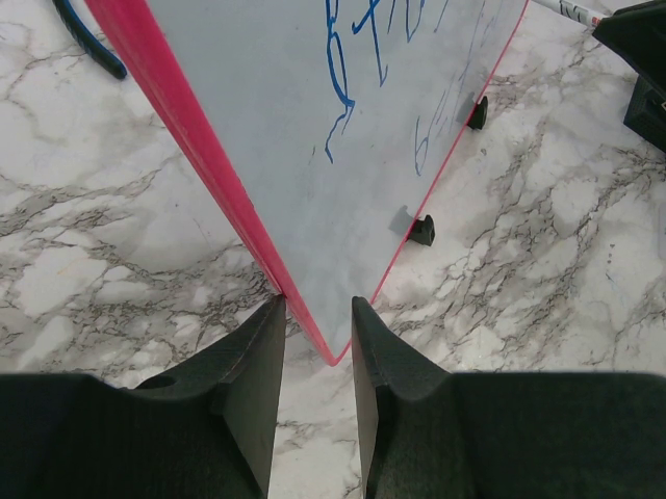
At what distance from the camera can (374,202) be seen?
0.201 metres

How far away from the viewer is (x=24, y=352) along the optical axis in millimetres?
267

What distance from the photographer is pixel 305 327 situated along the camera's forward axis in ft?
0.644

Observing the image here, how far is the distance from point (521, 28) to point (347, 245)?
1.382ft

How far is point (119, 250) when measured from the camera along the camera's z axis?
11.69 inches

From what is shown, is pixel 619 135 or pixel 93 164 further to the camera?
pixel 619 135

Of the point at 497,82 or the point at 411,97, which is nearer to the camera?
the point at 411,97

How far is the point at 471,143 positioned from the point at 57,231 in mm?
364

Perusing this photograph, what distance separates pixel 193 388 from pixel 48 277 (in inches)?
10.88

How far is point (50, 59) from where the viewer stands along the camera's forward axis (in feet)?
1.042

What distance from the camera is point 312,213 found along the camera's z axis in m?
0.138

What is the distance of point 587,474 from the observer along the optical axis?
0.030 metres

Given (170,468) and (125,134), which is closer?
(170,468)

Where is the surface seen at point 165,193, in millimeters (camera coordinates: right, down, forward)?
(-132, -47, 315)

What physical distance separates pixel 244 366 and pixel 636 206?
499 millimetres

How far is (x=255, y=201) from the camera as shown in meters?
0.103

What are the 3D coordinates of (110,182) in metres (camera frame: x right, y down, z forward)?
(-0.171, -0.055, 0.307)
